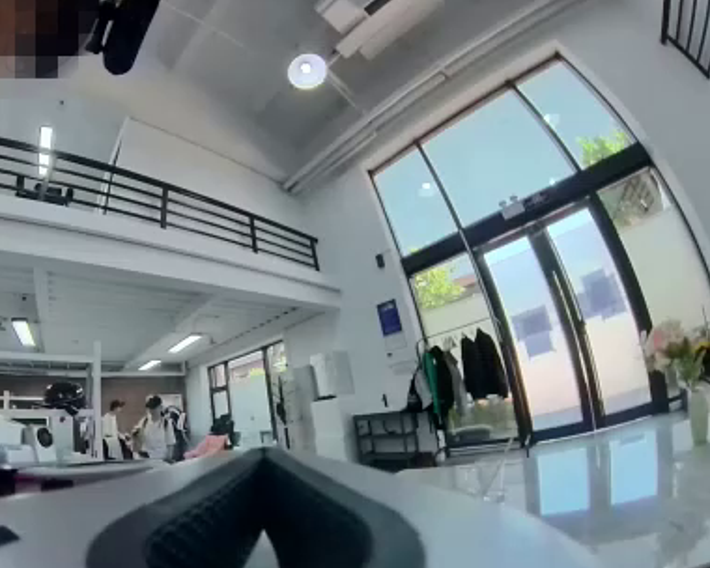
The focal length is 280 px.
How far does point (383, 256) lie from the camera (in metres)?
4.079

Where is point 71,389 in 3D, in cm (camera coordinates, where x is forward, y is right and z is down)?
(134.3, -210.5, 80.3)

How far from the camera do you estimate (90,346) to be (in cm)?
362.2

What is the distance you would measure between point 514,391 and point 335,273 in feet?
9.536

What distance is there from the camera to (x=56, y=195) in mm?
1760

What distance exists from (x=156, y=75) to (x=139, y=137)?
1.226 m

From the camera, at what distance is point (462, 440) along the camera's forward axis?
3376 millimetres

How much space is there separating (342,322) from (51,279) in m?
3.849

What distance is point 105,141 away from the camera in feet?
10.510

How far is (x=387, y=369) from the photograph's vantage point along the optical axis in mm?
3703

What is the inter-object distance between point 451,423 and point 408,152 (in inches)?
158.14

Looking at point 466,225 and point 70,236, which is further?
point 466,225

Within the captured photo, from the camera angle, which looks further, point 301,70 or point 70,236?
point 301,70

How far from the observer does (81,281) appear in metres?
2.114

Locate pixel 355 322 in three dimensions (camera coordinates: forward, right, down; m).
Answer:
(4.106, 0.023, 0.549)

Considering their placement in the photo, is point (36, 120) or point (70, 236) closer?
point (70, 236)

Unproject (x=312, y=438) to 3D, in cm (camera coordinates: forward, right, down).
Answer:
(369.8, -51.4, 221.7)

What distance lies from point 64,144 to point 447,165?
6.240m

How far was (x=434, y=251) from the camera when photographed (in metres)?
3.976

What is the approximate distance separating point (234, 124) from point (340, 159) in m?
1.899

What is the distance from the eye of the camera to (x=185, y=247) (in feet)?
8.121
